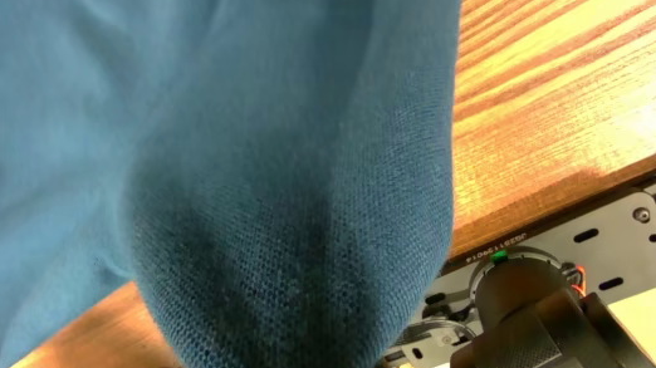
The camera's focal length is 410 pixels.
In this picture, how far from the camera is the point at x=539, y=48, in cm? 26.6
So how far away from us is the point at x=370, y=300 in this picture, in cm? 8.0
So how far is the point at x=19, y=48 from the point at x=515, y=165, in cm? 40.9
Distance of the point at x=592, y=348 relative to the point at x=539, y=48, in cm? 19.1
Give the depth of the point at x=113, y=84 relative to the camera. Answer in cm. 32.0
